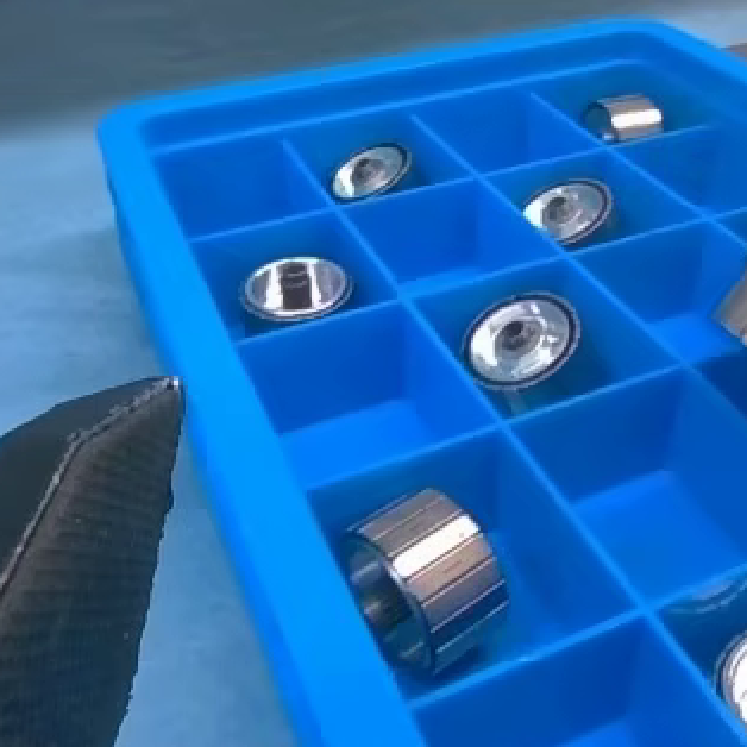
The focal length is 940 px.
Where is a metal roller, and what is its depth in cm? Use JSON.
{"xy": [422, 567], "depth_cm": 19.0}
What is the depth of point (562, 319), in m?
0.26
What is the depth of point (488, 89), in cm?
36.1
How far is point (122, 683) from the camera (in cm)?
8.2
